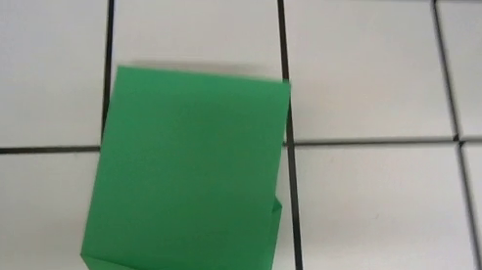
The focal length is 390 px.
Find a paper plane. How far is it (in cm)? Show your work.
Location: (188, 247)
Opposite edges: (84, 237), (274, 255)
Size in the image = sqrt((274 - 84)^2 + (255 - 237)^2) = 191 px
Physical size: about 9.5 cm
Distance = focal length * physical size / size in the image = 390 * 9.5 / 191 = 19.4 cm
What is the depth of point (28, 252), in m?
0.188
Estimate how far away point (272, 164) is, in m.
0.207
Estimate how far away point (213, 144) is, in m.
0.208
